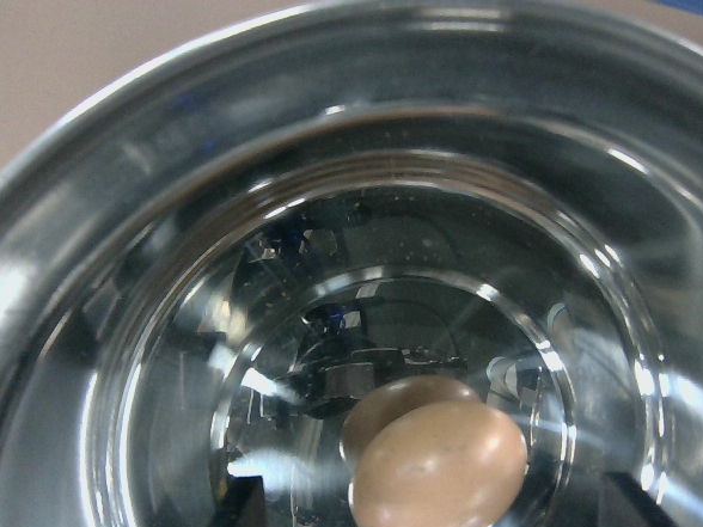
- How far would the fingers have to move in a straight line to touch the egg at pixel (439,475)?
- 0.5 cm
